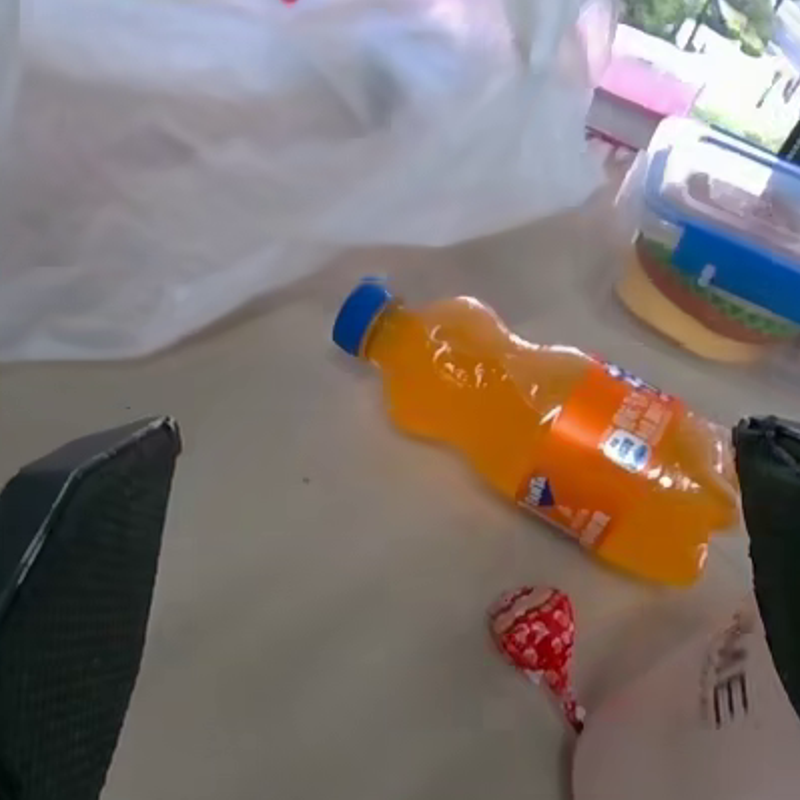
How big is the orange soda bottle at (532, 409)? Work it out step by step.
Actual size ≈ 14.5 cm
Edges: (353, 292), (715, 530)
Size in the image = sqrt((715 - 353)^2 + (530 - 292)^2) = 433 px
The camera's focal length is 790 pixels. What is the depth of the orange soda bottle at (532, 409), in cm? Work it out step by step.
Distance from the camera = focal length * actual size / size in the image = 790 * 14.5 / 433 = 26.5 cm
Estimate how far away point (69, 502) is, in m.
0.071
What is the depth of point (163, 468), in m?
0.097
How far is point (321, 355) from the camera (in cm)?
30.7
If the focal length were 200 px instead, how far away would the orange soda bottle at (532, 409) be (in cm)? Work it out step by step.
Distance from the camera = focal length * actual size / size in the image = 200 * 14.5 / 433 = 6.7 cm
